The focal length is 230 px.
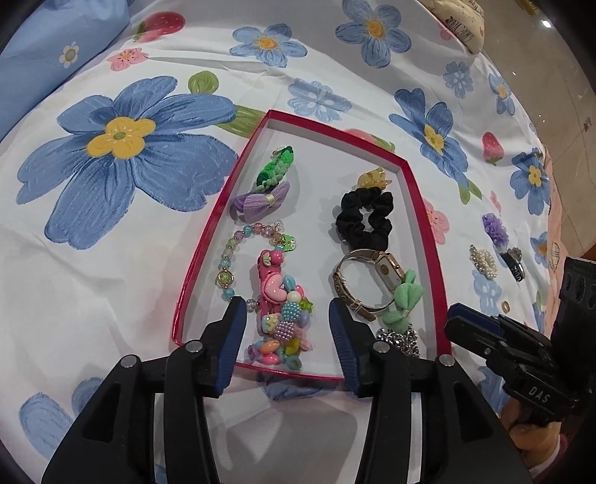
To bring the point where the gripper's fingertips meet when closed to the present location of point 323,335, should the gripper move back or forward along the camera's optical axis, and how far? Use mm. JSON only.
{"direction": "forward", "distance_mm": 29}

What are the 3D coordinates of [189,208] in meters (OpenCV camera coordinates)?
(-0.080, -0.030, 0.174)

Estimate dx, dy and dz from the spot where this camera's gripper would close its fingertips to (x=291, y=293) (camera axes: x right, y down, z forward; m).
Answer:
(0.003, -0.002, 0.023)

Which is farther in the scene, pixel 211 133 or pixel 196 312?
pixel 211 133

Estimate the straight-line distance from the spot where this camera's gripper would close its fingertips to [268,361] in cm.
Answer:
4.3

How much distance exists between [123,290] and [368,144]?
0.326 metres

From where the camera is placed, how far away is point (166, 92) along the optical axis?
0.234m

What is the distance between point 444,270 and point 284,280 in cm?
21.5

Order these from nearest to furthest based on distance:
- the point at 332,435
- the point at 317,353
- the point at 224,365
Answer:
1. the point at 224,365
2. the point at 332,435
3. the point at 317,353

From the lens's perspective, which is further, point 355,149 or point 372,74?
point 372,74

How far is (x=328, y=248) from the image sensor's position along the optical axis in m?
0.204

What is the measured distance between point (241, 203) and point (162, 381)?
14.7 centimetres

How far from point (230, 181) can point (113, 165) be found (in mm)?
127

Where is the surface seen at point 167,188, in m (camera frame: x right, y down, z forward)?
(-0.103, -0.048, 0.174)

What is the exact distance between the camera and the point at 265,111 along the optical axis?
285 mm

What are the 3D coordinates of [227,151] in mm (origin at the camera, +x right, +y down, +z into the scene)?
(-63, -98, 222)

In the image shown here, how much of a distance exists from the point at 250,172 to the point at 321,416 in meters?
0.219

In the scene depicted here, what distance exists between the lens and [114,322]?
0.365 ft

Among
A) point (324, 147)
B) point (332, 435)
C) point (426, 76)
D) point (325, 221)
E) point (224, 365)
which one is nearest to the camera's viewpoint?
point (224, 365)

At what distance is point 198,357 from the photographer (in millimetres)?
70

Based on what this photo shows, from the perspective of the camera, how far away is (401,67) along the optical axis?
348 mm

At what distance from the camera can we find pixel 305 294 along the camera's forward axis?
0.571 ft

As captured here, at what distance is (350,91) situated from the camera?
366mm

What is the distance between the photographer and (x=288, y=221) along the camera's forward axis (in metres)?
0.207

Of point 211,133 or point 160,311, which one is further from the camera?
point 211,133

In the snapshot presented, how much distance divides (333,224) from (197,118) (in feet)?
0.652

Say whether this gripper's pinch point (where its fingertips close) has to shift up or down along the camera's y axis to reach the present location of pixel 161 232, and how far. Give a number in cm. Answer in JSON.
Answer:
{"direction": "up", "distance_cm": 4.4}
